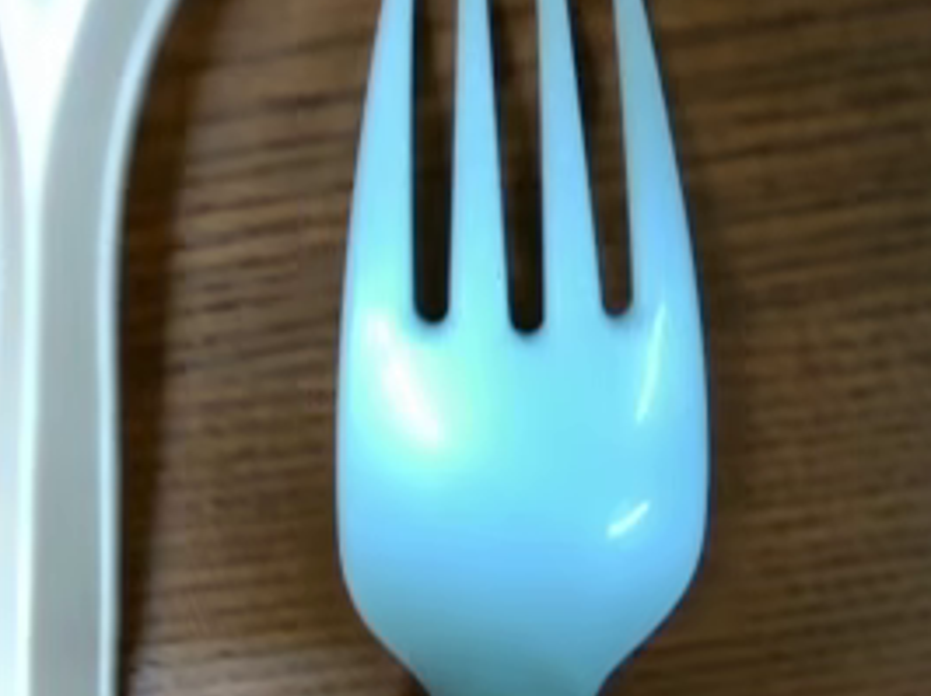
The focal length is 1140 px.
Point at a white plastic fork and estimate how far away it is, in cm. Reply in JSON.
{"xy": [516, 438], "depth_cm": 8.0}
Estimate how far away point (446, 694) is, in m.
0.086
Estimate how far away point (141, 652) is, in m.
0.093
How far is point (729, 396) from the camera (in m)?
0.089
